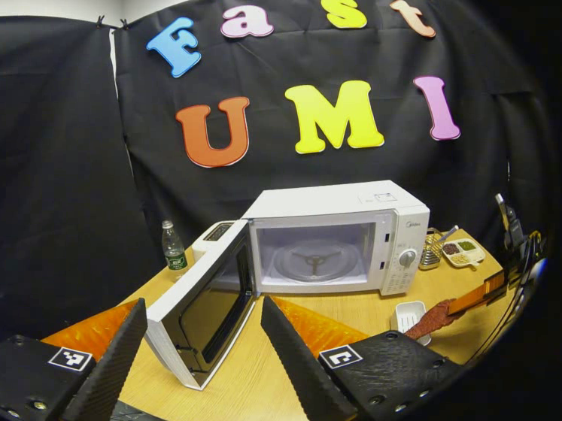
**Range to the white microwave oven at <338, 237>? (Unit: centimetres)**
71.9 centimetres

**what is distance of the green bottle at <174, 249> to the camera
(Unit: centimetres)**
59.3 centimetres

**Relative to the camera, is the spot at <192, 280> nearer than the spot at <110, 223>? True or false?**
true

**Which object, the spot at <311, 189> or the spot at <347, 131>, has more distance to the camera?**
the spot at <347, 131>

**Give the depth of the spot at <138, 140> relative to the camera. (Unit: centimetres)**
80.9 centimetres

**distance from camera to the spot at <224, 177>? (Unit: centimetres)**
88.6 centimetres

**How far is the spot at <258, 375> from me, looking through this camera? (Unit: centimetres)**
32.3 centimetres

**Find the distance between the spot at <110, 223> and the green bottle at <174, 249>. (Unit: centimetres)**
41.8 centimetres

